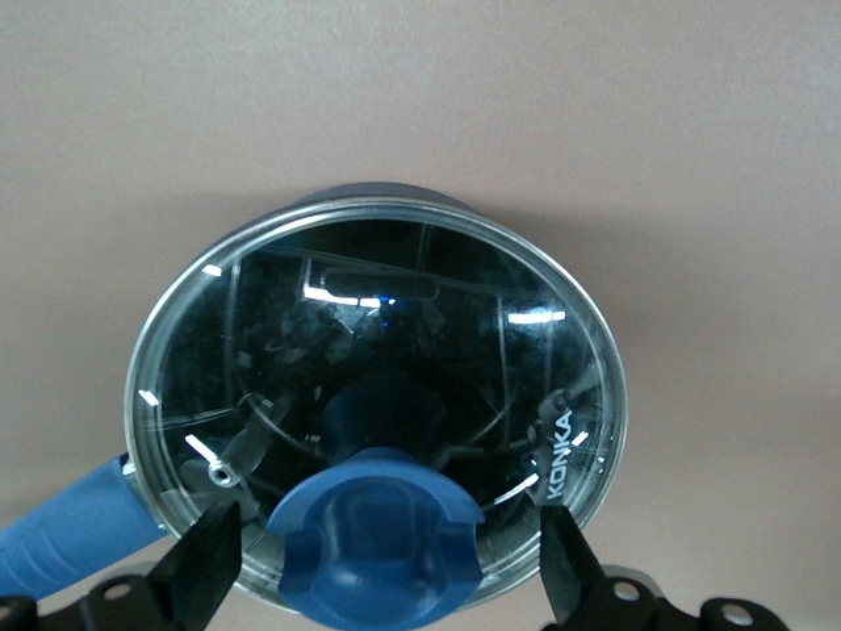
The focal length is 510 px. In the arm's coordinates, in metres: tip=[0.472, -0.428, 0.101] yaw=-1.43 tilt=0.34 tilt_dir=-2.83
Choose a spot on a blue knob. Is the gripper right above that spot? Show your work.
Blue knob: pixel (375, 527)
Spot straight below the gripper: (392, 513)
Error right in the image ≈ -0.004 m
Error up in the image ≈ 0.016 m (measured parallel to the ground, though from here the point appears below the landing spot)
Image right, in the arm's axes = (cos(yaw), sin(yaw)) = (cos(-1.43), sin(-1.43)) = (0.140, -0.990)
Image up, in the arm's axes = (-sin(yaw), cos(yaw)) = (0.990, 0.140)
Move = error right × image right + error up × image up = -0.004 × (0.140, -0.990) + 0.016 × (0.990, 0.140) = (0.015, 0.006) m
New position = tip + move = (0.472, -0.428) + (0.015, 0.006) = (0.487, -0.422) m
Length of the move = √(0.015² + 0.006²) = 0.016 m
Lined up (within 0.02 m)? 0.016 < 0.02, so yes
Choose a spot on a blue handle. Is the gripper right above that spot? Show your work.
Blue handle: pixel (66, 527)
Spot straight below the gripper: (392, 513)
Error right in the image ≈ -0.122 m
Error up in the image ≈ -0.020 m
Image right, in the arm's axes = (cos(yaw), sin(yaw)) = (cos(-1.43), sin(-1.43)) = (0.140, -0.990)
Image up, in the arm's axes = (-sin(yaw), cos(yaw)) = (0.990, 0.140)
Move = error right × image right + error up × image up = -0.122 × (0.140, -0.990) + (-0.020) × (0.990, 0.140) = (-0.037, 0.118) m
New position = tip + move = (0.472, -0.428) + (-0.037, 0.118) = (0.435, -0.310) m
Length of the move = √((-0.037)² + 0.118²) = 0.124 m
Lined up (within 0.02 m)? 0.124 ≥ 0.02, so no
